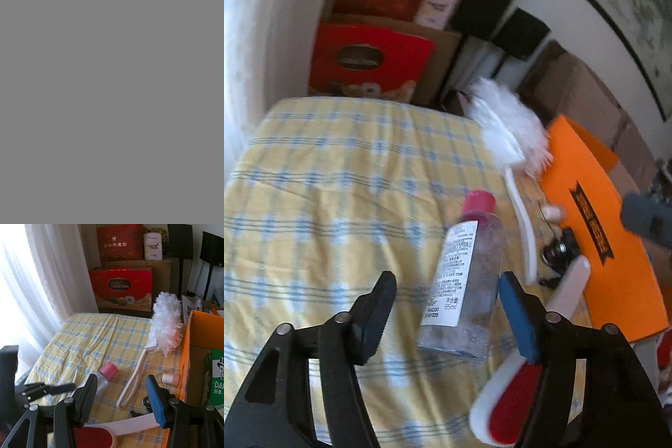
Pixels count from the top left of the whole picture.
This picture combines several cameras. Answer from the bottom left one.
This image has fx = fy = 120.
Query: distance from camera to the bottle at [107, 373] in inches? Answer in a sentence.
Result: The depth of the bottle at [107, 373] is 8.5 inches.
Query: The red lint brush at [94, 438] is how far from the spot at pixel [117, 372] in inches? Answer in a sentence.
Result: The 3D distance between the spot at pixel [117, 372] and the red lint brush at [94, 438] comes to 5.4 inches.
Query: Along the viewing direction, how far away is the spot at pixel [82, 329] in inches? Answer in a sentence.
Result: The camera sees the spot at pixel [82, 329] at a depth of 13.9 inches.
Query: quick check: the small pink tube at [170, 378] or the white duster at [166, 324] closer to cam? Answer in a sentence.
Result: Between the small pink tube at [170, 378] and the white duster at [166, 324], the one that comes first in depth is the small pink tube.
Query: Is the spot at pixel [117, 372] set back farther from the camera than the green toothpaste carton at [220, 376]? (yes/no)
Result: yes
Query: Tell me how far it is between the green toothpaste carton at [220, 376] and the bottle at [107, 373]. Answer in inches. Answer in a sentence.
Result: Measured in 3D, the distance from the green toothpaste carton at [220, 376] to the bottle at [107, 373] is 8.3 inches.
